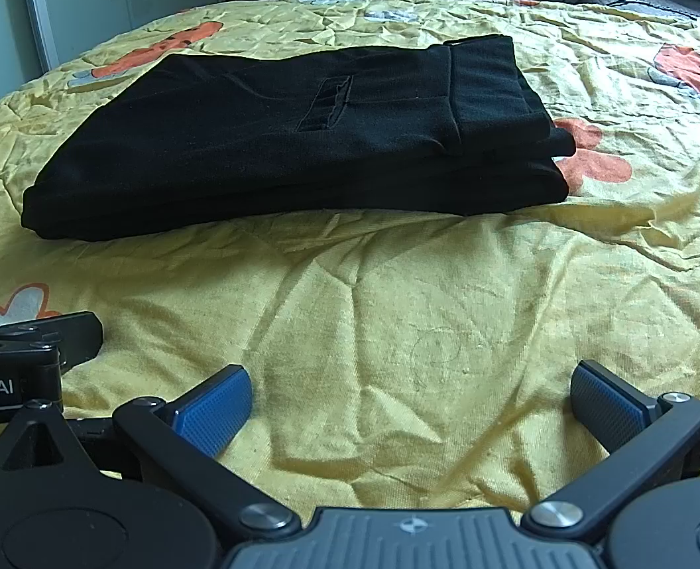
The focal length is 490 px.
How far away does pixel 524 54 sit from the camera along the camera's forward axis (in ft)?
1.26

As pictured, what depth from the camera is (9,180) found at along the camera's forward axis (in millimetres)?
300

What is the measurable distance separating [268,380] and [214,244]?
8.1 cm

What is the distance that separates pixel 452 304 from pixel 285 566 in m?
0.13

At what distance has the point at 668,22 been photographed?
54.5cm

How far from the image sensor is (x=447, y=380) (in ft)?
0.49

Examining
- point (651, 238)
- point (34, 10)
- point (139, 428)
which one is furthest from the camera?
point (34, 10)

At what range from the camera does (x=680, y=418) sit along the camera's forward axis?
0.07 m

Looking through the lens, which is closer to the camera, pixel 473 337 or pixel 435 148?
pixel 473 337

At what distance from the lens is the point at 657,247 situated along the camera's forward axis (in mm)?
185

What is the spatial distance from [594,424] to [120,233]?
0.693 ft

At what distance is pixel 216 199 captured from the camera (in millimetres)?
212

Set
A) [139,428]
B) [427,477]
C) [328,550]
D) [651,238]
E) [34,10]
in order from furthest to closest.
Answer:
[34,10], [651,238], [427,477], [139,428], [328,550]

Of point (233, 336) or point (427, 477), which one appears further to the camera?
point (233, 336)

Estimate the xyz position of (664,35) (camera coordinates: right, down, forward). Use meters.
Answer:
(0.395, -0.319, 0.482)

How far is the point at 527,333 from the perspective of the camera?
15.8 cm

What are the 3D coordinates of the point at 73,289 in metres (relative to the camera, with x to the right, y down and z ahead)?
(-0.126, 0.004, 0.200)

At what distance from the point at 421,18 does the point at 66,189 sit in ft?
1.56

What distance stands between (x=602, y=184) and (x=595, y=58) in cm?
23.8

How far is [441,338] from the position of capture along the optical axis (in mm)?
163

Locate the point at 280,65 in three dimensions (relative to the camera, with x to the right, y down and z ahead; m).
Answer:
(-0.050, -0.144, 0.307)

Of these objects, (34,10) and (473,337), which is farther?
(34,10)

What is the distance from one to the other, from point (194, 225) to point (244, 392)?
0.352ft
